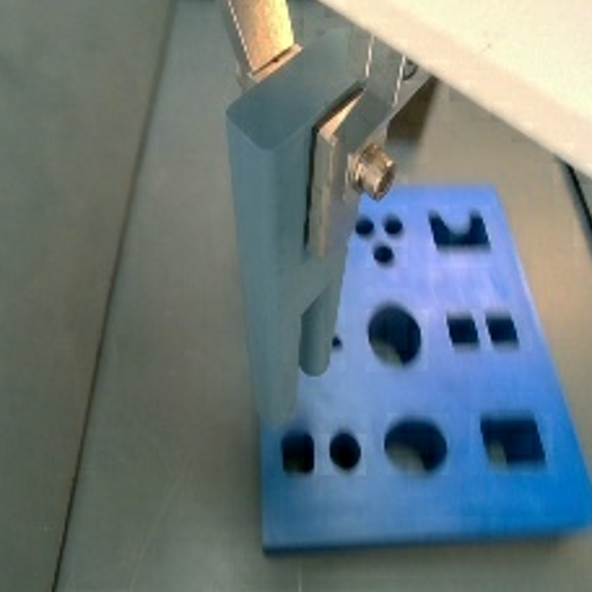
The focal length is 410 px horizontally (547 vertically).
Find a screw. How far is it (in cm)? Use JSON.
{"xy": [375, 172], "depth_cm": 11.4}
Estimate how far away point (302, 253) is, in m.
0.152
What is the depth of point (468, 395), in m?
0.301
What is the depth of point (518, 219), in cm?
43.5
